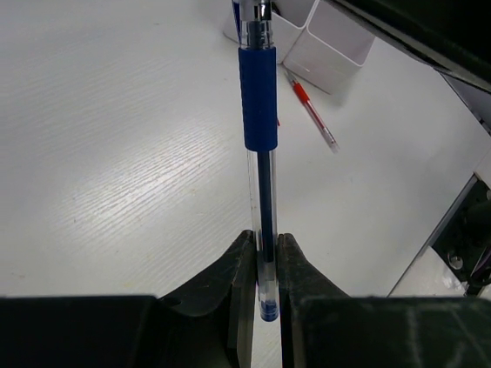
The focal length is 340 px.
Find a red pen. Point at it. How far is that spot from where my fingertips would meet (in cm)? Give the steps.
Where the fingertips would meet: at (267, 238), depth ~ 14.9 cm
Red pen: at (299, 90), depth ~ 47.9 cm
Forward = object depth - fingertip depth = 47.9 - 14.9 = 33.0 cm
Right of the fingertips ~ 3.1 cm
Down from the fingertips ~ -17.3 cm
Total distance = sqrt(forward**2 + right**2 + down**2) = sqrt(33.0**2 + 3.1**2 + (-17.3)**2) = 37.4 cm
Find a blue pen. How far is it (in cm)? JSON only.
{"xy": [256, 52], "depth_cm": 8.7}
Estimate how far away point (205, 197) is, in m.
0.372
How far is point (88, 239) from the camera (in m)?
0.309
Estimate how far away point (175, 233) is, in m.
0.345
